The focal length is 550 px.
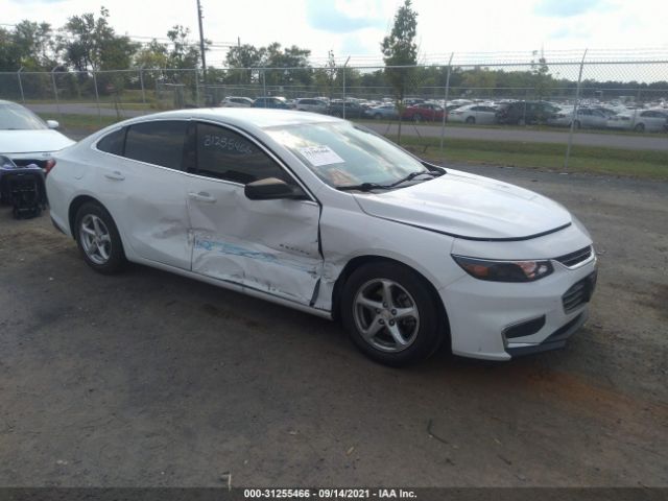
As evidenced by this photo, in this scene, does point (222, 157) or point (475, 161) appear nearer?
point (222, 157)

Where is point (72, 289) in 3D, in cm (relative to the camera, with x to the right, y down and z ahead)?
(-242, 36, 508)

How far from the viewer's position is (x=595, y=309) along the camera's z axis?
4598 mm

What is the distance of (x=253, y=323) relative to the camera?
4.38 meters

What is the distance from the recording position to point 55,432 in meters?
3.04

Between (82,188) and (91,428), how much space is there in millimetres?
2856

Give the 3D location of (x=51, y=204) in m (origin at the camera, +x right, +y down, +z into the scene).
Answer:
(-2.95, -0.48, 5.73)

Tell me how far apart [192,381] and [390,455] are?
55.8 inches

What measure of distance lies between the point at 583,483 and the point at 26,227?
7.13 m

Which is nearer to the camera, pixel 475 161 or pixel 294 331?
pixel 294 331

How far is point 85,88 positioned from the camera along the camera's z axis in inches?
912

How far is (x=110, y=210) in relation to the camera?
503 centimetres

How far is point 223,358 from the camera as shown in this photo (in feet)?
12.6

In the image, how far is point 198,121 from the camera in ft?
14.9

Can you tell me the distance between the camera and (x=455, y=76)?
52.2ft

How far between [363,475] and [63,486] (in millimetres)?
1449

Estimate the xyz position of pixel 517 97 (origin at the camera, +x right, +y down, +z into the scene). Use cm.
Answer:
(537, -448, 1608)

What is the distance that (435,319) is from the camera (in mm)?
3373

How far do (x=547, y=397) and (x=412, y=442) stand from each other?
0.99 m

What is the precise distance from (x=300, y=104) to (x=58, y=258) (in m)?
12.7

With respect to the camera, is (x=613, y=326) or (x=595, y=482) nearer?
(x=595, y=482)

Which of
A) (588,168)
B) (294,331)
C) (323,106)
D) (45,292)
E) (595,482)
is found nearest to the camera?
(595,482)

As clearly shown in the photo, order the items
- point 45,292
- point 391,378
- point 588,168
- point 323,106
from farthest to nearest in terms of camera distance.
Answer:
1. point 323,106
2. point 588,168
3. point 45,292
4. point 391,378
